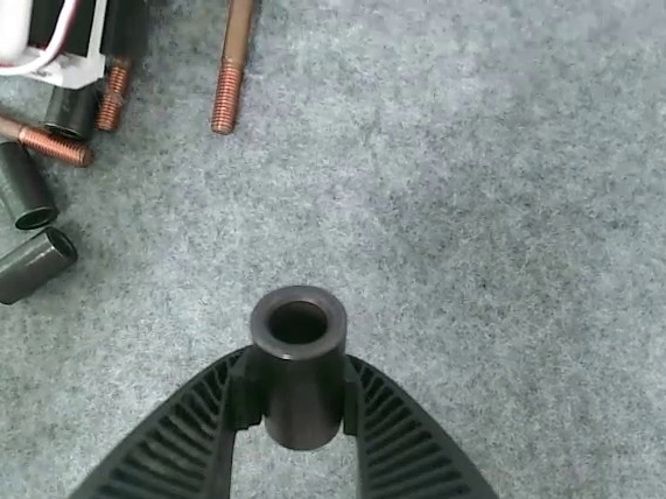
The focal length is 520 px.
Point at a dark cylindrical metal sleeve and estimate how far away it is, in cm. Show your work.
Pixel: (44, 255)
Edges: (17, 249), (41, 284)
Span in pixels = √((41 − 17)² + (284 − 249)²) = 42 px
True span ≈ 1.7 cm
Distance = focal length × true span ÷ span in pixels = 520 × 1.7 ÷ 42 = 21.0 cm
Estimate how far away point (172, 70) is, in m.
0.236
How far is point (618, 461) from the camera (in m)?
0.207
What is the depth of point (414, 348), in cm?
21.7
